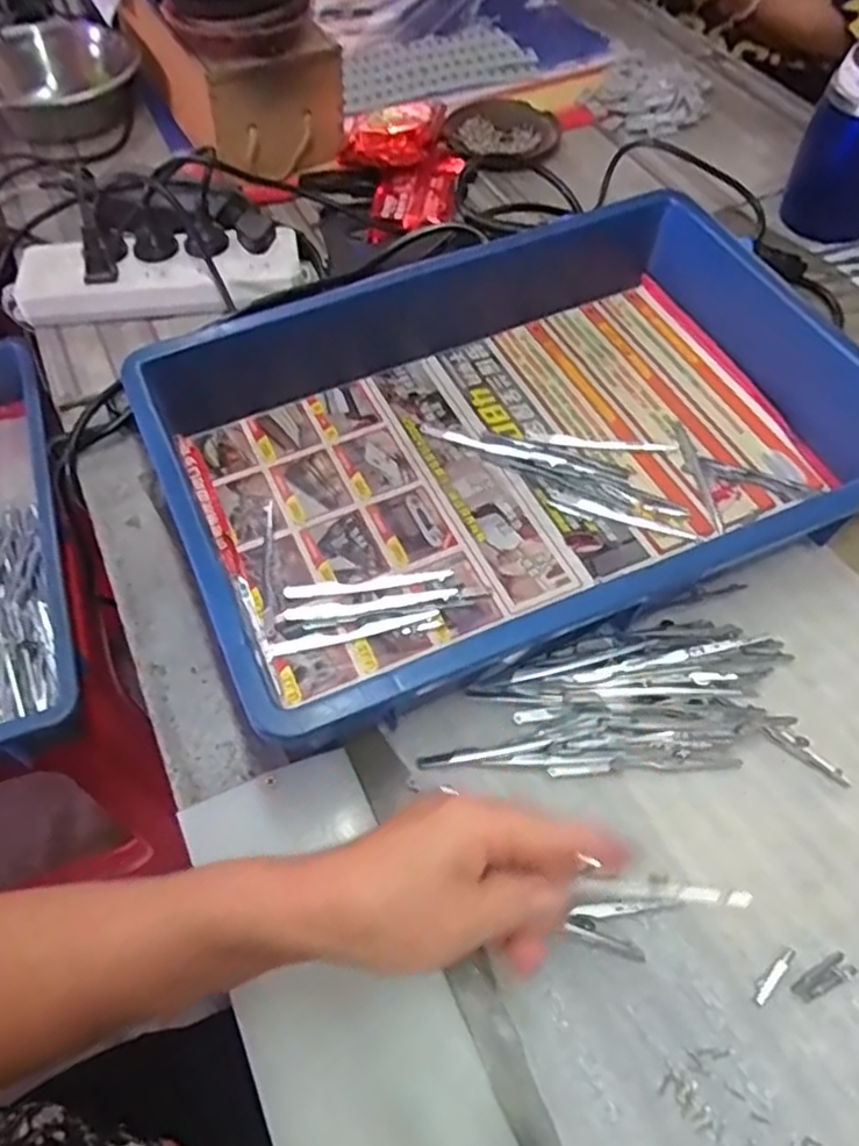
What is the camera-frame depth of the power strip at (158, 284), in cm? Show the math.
Edge pixels: (7, 290), (311, 266)
Physical size parallel to the image plane ≈ 25.6 cm
Size in the image = √((311 - 7)² + (290 - 266)²) = 305 px
Focal length ≈ 750 px
Depth = focal length · physical size / size in the image = 750 · 25.6 / 305 = 63.0 cm
